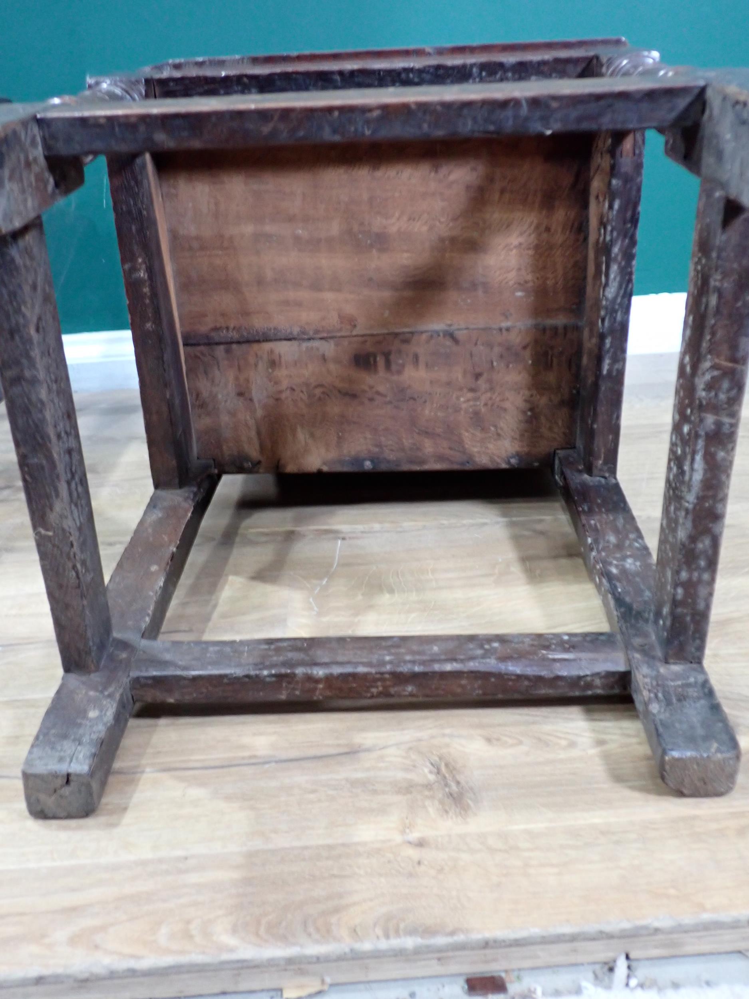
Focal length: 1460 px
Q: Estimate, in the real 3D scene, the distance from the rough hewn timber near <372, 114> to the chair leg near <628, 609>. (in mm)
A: My estimate is 341 millimeters.
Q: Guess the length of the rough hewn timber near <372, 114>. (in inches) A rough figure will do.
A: It's about 13 inches long.
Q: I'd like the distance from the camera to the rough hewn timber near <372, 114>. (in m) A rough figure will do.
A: I'd estimate 0.73 meters.
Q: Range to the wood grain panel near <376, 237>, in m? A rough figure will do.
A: About 1.01 meters from the camera.
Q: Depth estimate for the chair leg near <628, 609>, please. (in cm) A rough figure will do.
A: About 89 centimeters.
